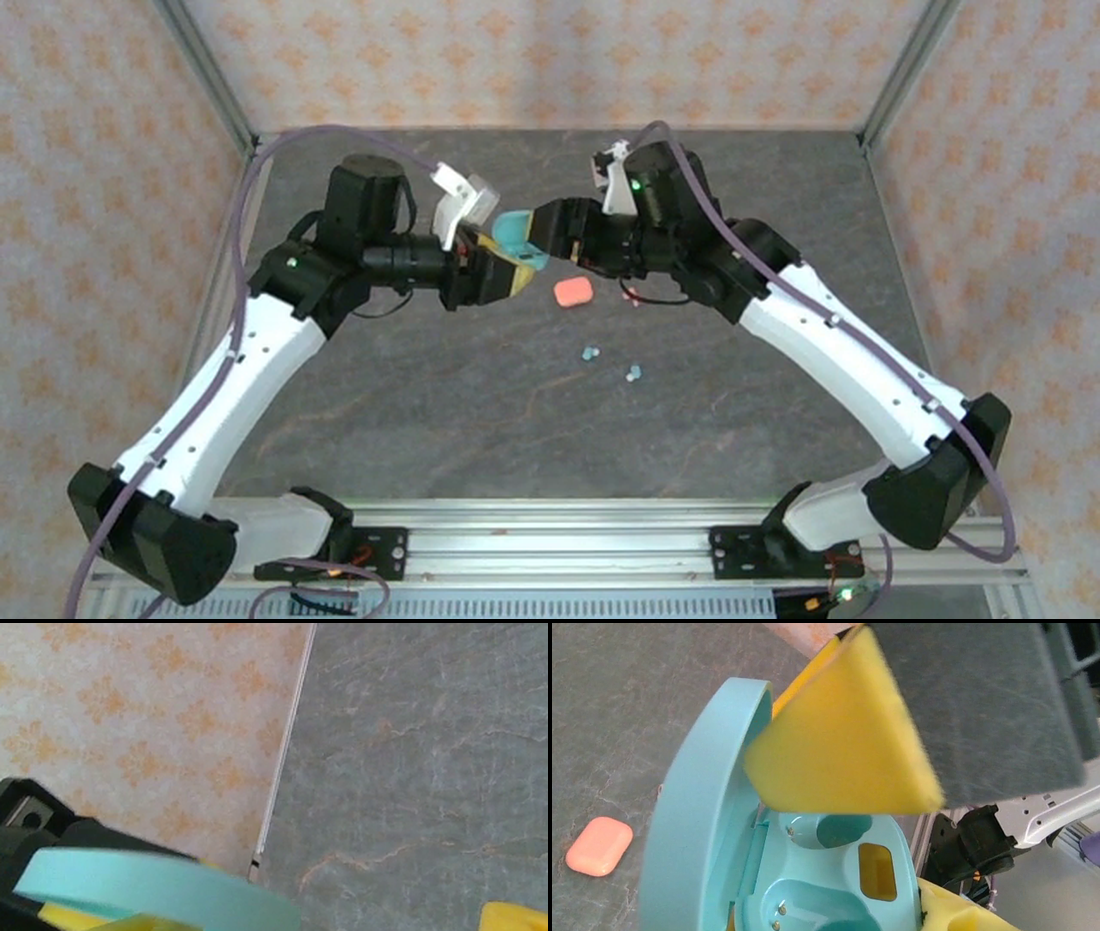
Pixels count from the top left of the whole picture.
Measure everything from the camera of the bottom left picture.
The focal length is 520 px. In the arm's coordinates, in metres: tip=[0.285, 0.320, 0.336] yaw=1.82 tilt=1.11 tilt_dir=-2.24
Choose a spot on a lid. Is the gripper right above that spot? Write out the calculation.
Lid: pixel (162, 897)
Spot straight below the gripper: (340, 926)
Error right in the picture ≈ 0.000 m
Error up in the picture ≈ 0.004 m
Picture right, in the arm's axes = (cos(yaw), sin(yaw)) = (cos(1.82), sin(1.82)) = (-0.247, 0.969)
Picture up, in the arm's axes = (-sin(yaw), cos(yaw)) = (-0.969, -0.247)
Move = error right × picture right + error up × picture up = 0.000 × (-0.247, 0.969) + 0.004 × (-0.969, -0.247) = (-0.004, -0.001) m
Target = tip + move = (0.285, 0.320) + (-0.004, -0.001) = (0.281, 0.319) m
Length of the move = √((-0.004)² + (-0.001)²) = 0.004 m
Lined up (within 0.02 m)? 0.004 < 0.02, so yes
